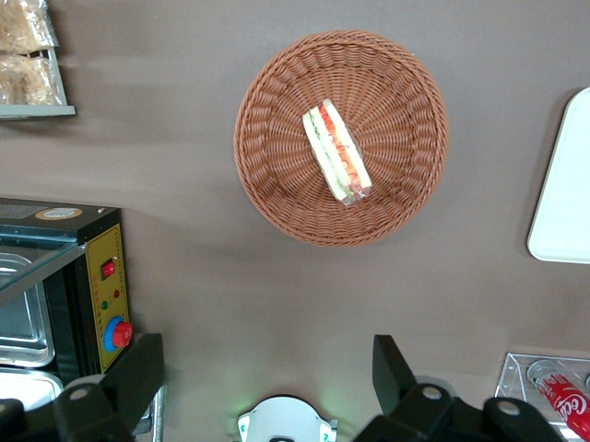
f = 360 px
Is the gripper pointing at the sandwich tightly enough, meaning within 2 inches?
no
Is the gripper pointing at the basket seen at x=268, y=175 tightly enough, meaning within 1 inch?
no
Forward distance along the approach axis, fingertips to the basket?
15.8 inches
How far forward, along the gripper's axis, is the sandwich from the tips of the jaws?
12.0 inches
